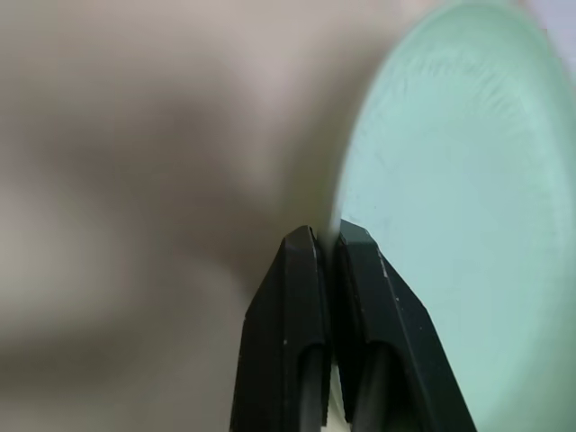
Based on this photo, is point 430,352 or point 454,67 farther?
point 454,67

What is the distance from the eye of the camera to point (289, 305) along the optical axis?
65 mm

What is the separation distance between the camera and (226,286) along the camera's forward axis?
10.8 cm

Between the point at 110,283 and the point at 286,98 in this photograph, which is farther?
the point at 286,98

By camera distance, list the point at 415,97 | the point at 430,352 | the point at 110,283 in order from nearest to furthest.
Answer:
the point at 430,352, the point at 110,283, the point at 415,97

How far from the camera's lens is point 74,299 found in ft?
0.290

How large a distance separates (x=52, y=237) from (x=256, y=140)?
0.070m

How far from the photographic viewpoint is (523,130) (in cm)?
17.3

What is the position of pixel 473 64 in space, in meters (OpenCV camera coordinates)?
(0.080, -0.064, 0.149)

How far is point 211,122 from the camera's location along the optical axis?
0.386ft

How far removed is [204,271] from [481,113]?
5.47 inches

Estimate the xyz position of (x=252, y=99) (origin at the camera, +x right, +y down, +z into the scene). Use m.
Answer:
(-0.011, -0.042, 0.129)

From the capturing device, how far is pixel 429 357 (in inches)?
2.38

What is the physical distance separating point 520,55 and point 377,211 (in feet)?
0.355

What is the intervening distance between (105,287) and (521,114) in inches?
7.56

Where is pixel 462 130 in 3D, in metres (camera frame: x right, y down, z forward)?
(0.078, -0.037, 0.154)

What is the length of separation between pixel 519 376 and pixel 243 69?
0.602 feet

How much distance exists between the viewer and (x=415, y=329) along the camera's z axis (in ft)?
0.209

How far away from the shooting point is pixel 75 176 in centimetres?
9.5

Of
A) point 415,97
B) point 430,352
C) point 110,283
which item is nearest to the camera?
point 430,352

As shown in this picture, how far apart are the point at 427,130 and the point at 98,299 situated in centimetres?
12.9

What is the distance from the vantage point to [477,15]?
0.445 ft

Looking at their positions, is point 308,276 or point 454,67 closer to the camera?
point 308,276
